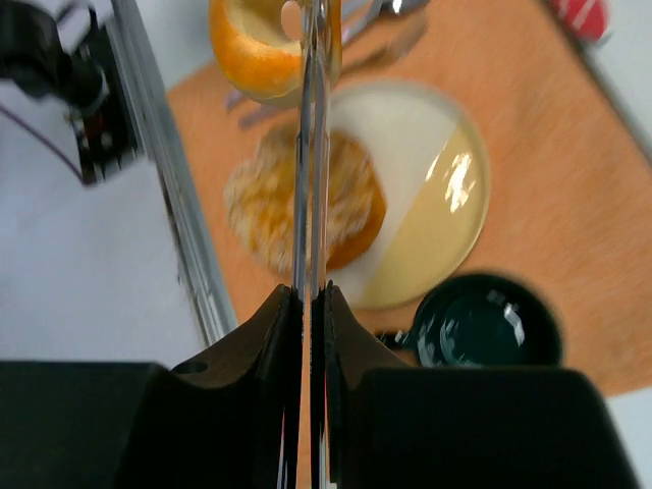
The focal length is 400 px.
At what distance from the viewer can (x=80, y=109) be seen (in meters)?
0.52

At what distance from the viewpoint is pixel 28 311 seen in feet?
1.78

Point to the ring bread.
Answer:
(255,46)

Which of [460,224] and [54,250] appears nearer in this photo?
[460,224]

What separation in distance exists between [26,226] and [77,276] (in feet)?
0.46

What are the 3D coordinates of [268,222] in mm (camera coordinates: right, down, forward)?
(-44, -21, 304)

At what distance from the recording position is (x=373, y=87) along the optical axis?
0.38 meters

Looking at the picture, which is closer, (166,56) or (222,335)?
(222,335)

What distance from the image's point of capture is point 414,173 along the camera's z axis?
354 mm

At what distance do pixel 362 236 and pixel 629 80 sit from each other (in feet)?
0.79

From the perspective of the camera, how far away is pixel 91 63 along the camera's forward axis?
0.51 metres

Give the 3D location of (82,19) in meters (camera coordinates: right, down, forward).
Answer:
(-0.360, -0.340, 0.582)

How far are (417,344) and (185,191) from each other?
331mm

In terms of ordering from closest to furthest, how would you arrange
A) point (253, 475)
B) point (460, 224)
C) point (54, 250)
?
point (253, 475) → point (460, 224) → point (54, 250)

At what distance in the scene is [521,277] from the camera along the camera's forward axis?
1.029 ft

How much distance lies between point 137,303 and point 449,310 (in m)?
0.36

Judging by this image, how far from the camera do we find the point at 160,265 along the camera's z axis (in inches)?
18.28

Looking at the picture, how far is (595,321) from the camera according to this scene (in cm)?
28.5
